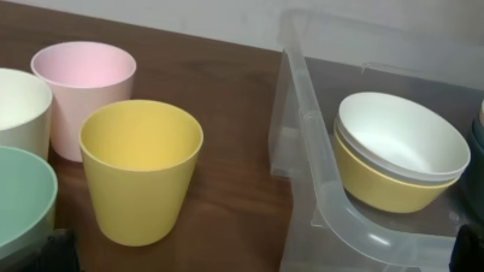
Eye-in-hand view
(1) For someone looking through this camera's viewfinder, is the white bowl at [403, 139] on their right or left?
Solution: right
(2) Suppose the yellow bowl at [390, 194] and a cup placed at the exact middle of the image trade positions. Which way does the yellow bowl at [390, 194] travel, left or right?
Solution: left
